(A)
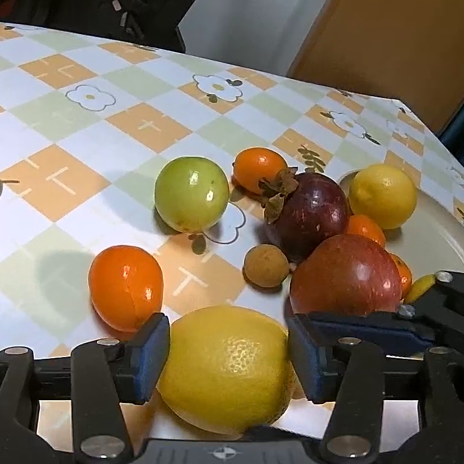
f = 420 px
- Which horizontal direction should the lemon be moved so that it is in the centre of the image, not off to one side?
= left
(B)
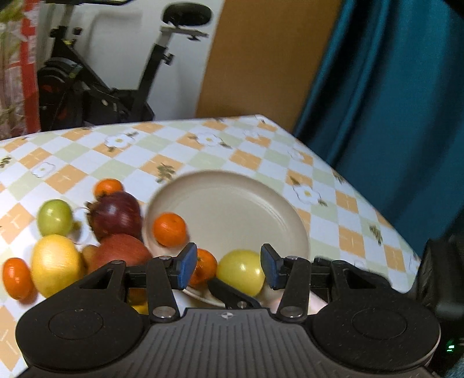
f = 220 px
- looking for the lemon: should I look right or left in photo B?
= left
